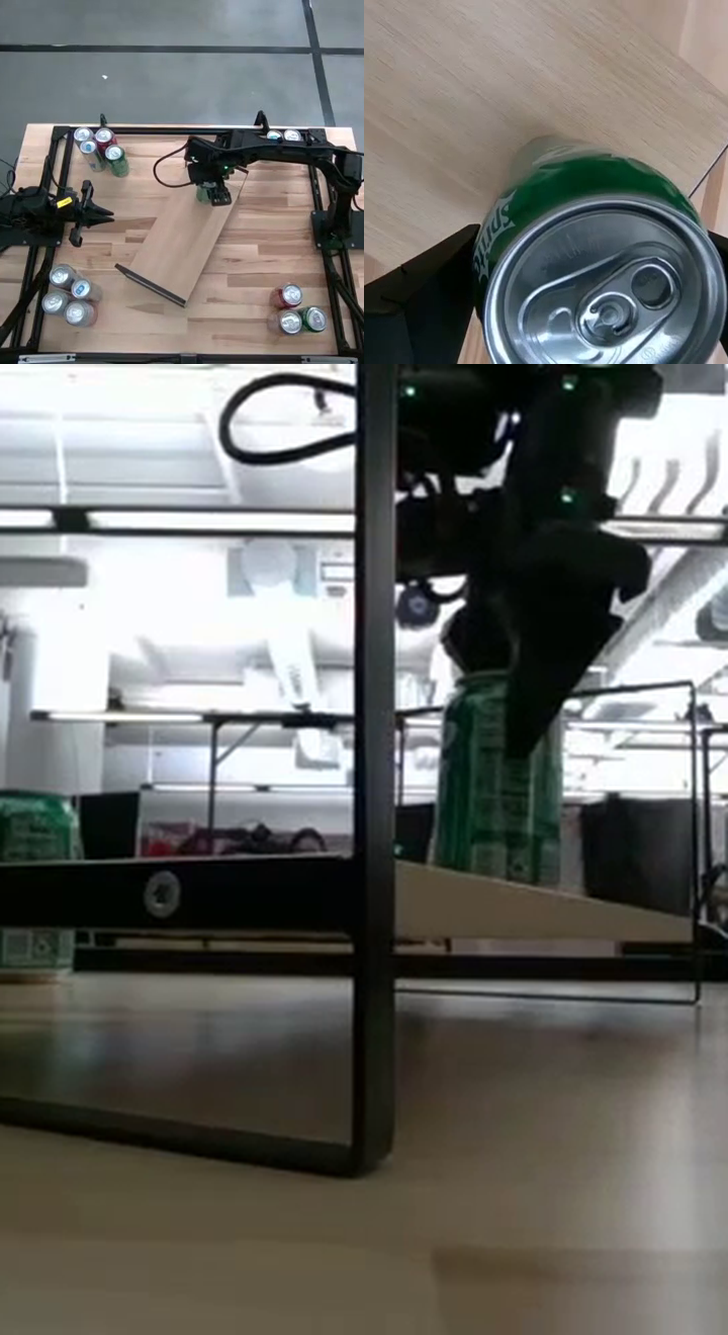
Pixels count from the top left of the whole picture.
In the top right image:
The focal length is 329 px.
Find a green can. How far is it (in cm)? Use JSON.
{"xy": [585, 202], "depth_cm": 6.6}
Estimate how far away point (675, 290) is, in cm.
7.0
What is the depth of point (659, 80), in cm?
19.1
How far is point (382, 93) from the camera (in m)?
0.176
